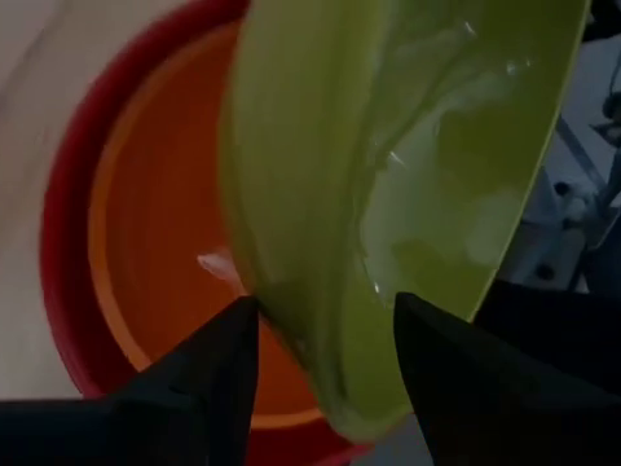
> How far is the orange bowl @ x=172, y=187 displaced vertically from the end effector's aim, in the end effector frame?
0.4 cm up
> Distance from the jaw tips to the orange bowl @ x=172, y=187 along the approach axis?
approximately 12.2 cm
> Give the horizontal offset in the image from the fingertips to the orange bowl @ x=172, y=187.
7.6 cm to the left
